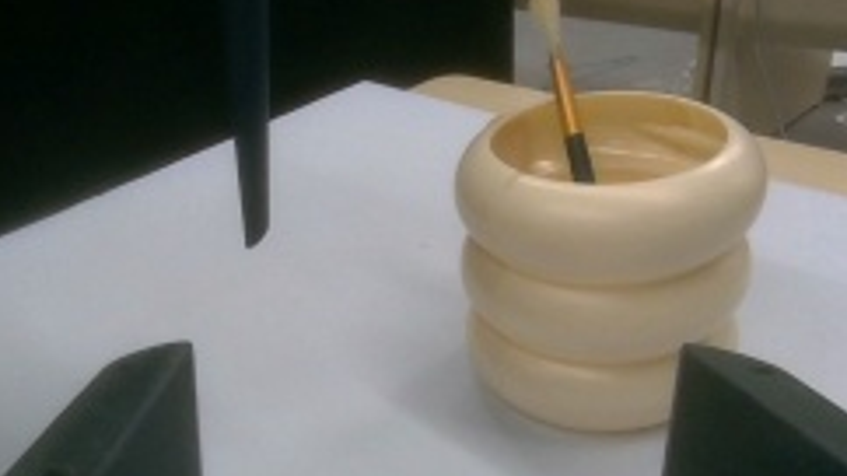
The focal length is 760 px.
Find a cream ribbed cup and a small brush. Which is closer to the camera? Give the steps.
Cream ribbed cup: pixel (610, 253), depth ≈ 22.8 cm
Small brush: pixel (558, 68), depth ≈ 28.0 cm
Depths: 22.8 < 28.0
Answer: cream ribbed cup
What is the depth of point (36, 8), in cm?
71.2
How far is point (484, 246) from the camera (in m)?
0.259
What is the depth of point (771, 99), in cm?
167.9
